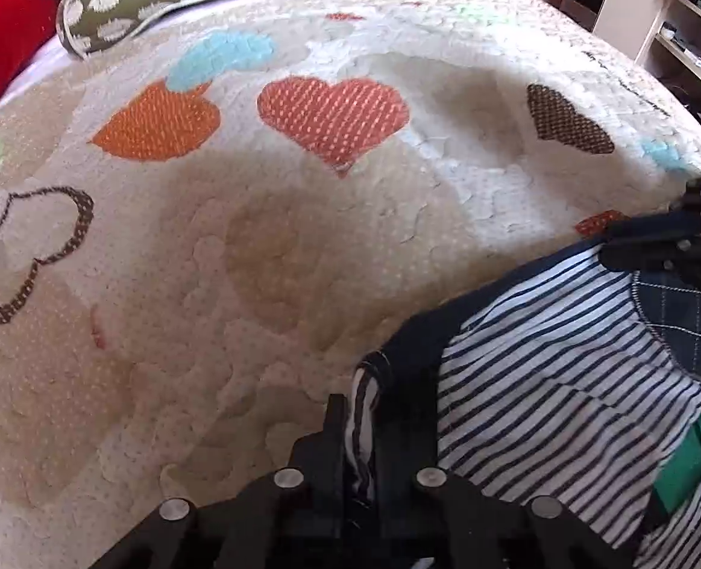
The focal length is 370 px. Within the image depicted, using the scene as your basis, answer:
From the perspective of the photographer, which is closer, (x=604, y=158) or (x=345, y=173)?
(x=345, y=173)

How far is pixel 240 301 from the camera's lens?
146 mm

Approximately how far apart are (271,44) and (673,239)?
298 mm

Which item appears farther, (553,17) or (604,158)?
(553,17)

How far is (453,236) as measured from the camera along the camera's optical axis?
0.164 meters

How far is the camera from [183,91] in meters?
0.220

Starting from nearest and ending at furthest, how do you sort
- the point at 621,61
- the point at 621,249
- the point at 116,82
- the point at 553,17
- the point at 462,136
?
1. the point at 621,249
2. the point at 462,136
3. the point at 116,82
4. the point at 621,61
5. the point at 553,17

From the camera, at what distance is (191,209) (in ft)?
0.557

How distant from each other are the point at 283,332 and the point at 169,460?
2.66 inches

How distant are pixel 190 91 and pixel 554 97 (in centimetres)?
27.3

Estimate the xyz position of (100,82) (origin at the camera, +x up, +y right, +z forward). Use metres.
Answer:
(0.189, -0.227, 0.244)

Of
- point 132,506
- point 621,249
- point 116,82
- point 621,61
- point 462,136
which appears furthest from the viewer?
point 621,61

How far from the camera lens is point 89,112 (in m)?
0.224

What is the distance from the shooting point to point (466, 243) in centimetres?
16.2

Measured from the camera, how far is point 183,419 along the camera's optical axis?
123 mm

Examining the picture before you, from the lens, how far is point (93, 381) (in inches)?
5.00

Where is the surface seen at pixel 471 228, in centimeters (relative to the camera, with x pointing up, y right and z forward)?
(2.7, 5.7, 16.7)

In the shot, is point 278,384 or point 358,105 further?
point 358,105

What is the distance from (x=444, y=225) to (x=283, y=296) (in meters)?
0.079

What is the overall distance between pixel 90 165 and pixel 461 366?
0.249 meters

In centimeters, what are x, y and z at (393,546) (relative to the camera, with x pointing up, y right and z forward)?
(-5.7, 0.9, 6.6)

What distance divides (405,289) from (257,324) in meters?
0.061

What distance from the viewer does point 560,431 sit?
0.113 meters
